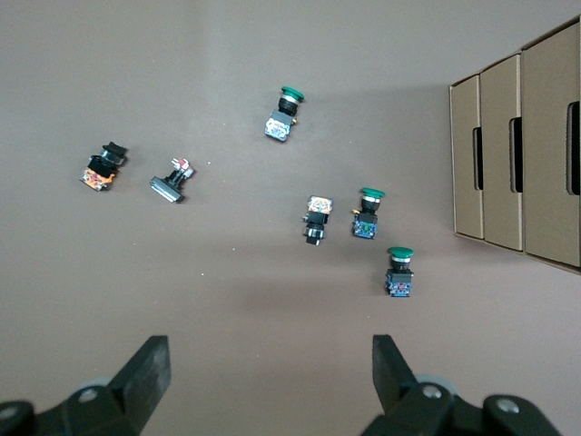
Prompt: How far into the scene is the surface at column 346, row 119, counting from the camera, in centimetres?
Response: ~56 cm.

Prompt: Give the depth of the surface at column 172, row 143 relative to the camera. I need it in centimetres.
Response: ~55 cm.

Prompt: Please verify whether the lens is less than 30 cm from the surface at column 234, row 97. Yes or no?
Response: No.

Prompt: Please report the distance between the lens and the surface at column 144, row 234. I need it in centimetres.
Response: ~57 cm.

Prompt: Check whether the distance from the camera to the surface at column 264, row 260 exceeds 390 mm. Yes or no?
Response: Yes.

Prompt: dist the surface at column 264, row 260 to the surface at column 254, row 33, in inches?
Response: ~14 in.

